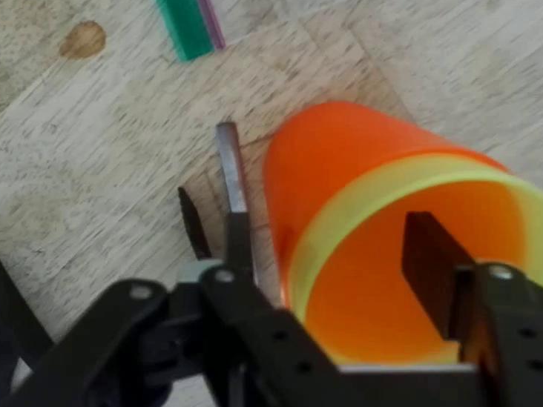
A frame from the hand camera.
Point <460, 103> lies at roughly 24.0 cm from the camera.
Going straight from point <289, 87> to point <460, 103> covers 7.7 cm.
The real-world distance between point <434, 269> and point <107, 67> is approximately 13.6 cm.
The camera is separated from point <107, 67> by 20.1 cm.
